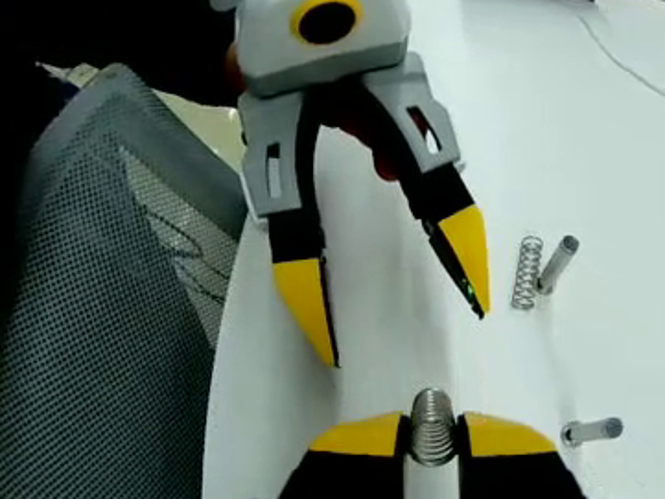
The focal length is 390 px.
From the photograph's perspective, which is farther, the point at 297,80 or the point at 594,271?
the point at 594,271

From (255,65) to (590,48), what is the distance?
0.446 metres

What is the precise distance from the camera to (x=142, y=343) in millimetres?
247

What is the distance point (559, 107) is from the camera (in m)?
0.317

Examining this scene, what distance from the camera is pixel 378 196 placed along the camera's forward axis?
0.300m

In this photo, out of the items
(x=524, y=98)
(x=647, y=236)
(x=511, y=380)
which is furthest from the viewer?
(x=524, y=98)

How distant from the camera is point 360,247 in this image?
28.0cm

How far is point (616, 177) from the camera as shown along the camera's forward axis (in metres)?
0.264

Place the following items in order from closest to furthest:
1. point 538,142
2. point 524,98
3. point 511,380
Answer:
point 511,380 < point 538,142 < point 524,98

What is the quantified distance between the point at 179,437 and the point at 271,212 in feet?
0.661

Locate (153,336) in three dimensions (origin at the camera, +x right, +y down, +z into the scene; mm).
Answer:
(-133, 62, 258)

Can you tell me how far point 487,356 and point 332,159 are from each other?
0.670 ft

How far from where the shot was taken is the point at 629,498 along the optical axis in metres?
0.151

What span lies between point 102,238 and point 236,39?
0.166 meters

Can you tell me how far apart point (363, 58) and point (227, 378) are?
0.703ft

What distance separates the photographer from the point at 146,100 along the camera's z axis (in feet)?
0.811

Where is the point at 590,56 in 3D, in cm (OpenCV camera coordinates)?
(30.1, -24.2, 35.4)

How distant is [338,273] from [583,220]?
191 millimetres

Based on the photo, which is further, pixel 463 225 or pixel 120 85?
pixel 120 85

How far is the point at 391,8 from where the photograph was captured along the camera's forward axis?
0.132 m

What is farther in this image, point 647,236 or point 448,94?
point 448,94

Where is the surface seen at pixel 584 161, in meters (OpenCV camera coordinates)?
(0.216, -0.078, 0.279)

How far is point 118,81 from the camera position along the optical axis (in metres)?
0.227
